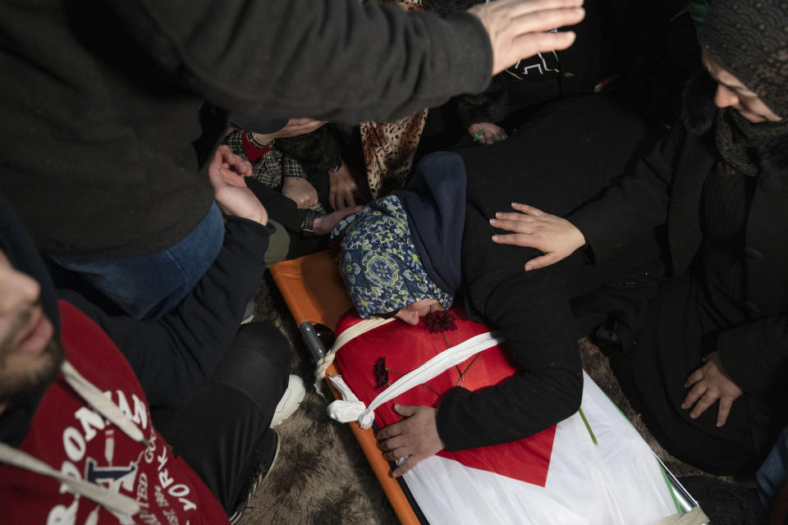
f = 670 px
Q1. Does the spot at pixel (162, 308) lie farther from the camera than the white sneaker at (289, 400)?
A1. No

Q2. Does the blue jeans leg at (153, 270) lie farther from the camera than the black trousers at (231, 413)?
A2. No

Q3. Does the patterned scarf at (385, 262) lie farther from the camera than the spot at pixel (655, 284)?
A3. No

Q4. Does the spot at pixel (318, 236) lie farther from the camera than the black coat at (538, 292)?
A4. Yes

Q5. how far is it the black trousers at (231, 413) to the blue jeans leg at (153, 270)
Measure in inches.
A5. It comes to 14.6 inches.

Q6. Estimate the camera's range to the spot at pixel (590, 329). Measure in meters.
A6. Looks like 1.799 meters.

